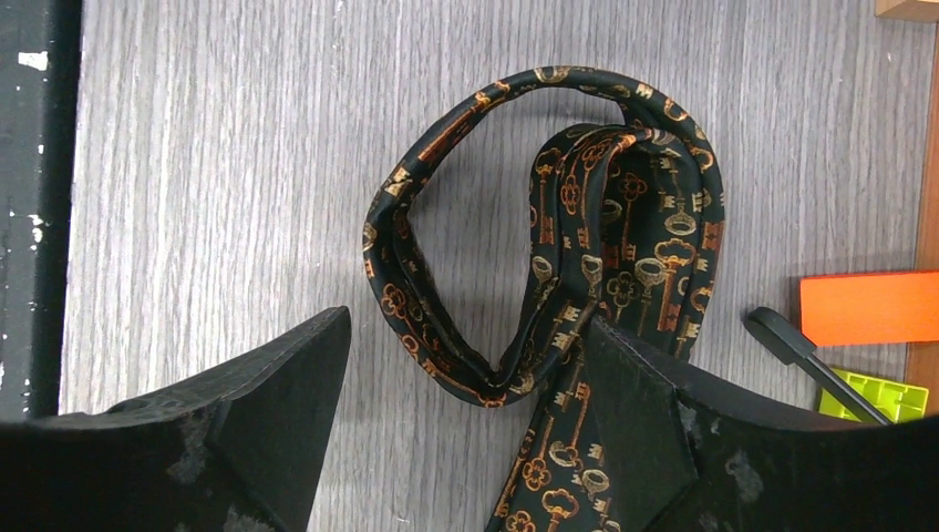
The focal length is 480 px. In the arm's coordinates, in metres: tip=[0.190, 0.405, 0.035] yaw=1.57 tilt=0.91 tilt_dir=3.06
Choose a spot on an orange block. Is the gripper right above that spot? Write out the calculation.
Orange block: pixel (868, 307)
Spot straight below the gripper: (457, 316)
Offset right in the picture ≈ 0.144 m
Offset up in the picture ≈ 0.003 m
Picture right, in the arm's axes = (cos(yaw), sin(yaw)) = (cos(1.57), sin(1.57)) = (0.001, 1.000)
Picture up, in the arm's axes = (-sin(yaw), cos(yaw)) = (-1.000, 0.001)
Move = offset right × picture right + offset up × picture up = 0.144 × (0.001, 1.000) + 0.003 × (-1.000, 0.001) = (-0.003, 0.144) m
New position = tip + move = (0.190, 0.405) + (-0.003, 0.144) = (0.187, 0.549) m
Distance to move = √((-0.003)² + 0.144²) = 0.144 m
Lined up (within 0.02 m)? 0.144 ≥ 0.02, so no
